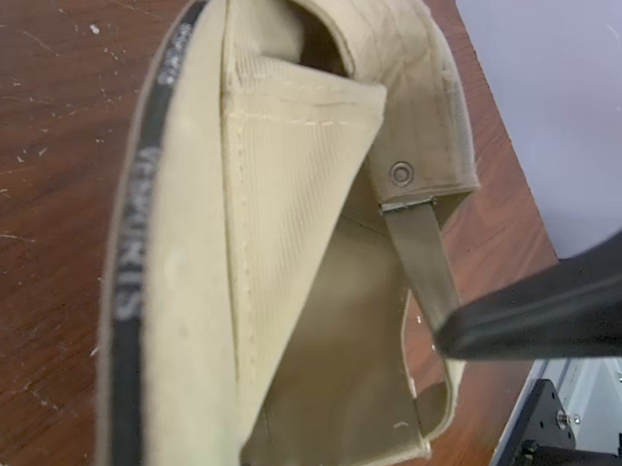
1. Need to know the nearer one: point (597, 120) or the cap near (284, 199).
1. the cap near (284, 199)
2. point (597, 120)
1. the cap near (284, 199)
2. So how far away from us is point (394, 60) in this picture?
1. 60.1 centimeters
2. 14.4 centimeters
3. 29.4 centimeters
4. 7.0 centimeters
2. 14.4 centimeters
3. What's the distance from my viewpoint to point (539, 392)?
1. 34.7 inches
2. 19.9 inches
2. 19.9 inches
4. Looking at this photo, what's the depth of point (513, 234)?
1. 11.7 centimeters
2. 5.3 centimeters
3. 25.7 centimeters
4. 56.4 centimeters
4. 56.4 centimeters
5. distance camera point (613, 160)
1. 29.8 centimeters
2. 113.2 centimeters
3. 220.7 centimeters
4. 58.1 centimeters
4. 58.1 centimeters
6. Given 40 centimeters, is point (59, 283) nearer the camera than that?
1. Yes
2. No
1. Yes
